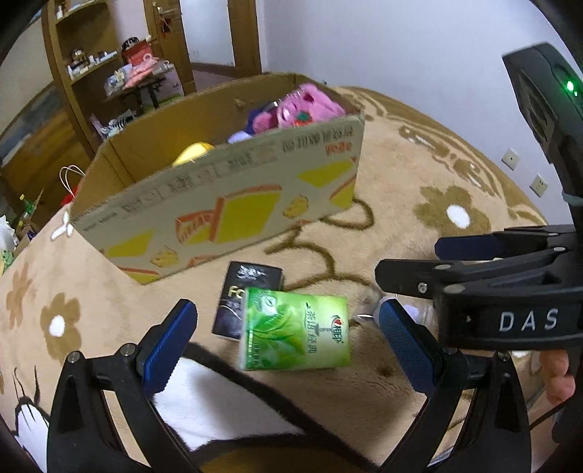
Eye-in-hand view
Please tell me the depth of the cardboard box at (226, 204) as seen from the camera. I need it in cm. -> Its depth is about 16.0 cm.
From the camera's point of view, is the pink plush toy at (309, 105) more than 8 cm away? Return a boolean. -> true
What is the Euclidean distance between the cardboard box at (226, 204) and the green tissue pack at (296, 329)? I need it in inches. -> Roughly 3.9 in in a straight line.
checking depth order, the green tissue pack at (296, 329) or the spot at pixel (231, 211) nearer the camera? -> The green tissue pack at (296, 329).
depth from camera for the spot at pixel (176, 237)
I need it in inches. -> It's about 6.5 in away.
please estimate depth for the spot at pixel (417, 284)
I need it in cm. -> The camera is 9.0 cm from the spot at pixel (417, 284).
